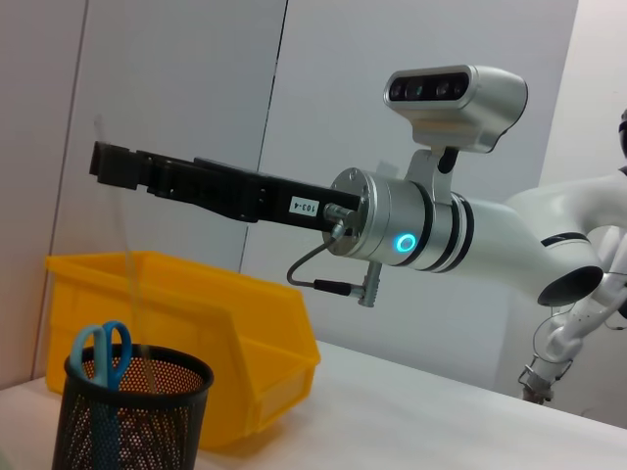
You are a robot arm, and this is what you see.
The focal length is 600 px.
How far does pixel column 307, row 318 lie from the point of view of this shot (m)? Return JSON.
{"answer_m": 0.575}
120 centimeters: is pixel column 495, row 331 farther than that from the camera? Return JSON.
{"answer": false}
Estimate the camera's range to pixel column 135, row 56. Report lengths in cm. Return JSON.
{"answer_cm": 59.9}
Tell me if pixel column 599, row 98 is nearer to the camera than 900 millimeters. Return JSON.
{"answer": false}
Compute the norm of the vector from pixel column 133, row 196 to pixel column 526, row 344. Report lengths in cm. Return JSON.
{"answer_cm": 205.6}
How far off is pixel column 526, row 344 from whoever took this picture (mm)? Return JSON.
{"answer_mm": 2350}
